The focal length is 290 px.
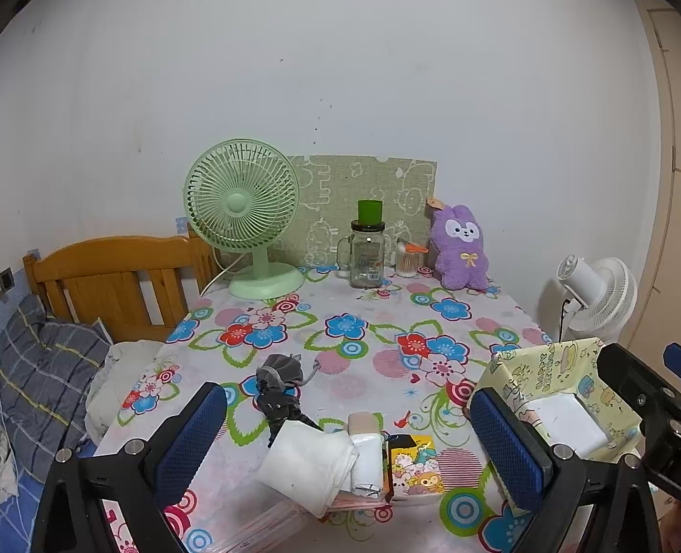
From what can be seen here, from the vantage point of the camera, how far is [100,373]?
56.1 centimetres

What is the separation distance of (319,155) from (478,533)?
0.74 m

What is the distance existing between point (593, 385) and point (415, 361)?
0.27m

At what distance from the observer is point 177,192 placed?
672 mm

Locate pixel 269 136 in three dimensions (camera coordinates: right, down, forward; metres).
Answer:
(-0.172, -0.341, 0.640)

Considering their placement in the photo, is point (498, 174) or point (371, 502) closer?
point (371, 502)

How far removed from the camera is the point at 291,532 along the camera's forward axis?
0.17 metres

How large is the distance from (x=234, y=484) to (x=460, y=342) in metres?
0.40

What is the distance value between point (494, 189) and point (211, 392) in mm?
811

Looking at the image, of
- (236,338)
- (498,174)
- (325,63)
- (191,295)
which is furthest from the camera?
(191,295)

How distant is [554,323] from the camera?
34.14 inches

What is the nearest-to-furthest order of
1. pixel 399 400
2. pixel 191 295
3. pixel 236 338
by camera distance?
pixel 399 400, pixel 236 338, pixel 191 295

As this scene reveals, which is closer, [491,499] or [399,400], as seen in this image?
[491,499]

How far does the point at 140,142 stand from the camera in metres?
0.61

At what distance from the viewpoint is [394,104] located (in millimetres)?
616

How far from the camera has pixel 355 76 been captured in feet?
1.93

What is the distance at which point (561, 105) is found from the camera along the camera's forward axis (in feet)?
1.90

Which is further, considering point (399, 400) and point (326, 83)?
point (326, 83)

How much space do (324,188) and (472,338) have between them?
480mm

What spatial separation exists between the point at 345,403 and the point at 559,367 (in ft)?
0.91

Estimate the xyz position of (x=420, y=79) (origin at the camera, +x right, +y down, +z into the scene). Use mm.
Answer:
(191, -491, 589)

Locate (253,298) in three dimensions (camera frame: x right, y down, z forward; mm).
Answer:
(-182, 45, 598)

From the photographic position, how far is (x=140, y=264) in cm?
70.8
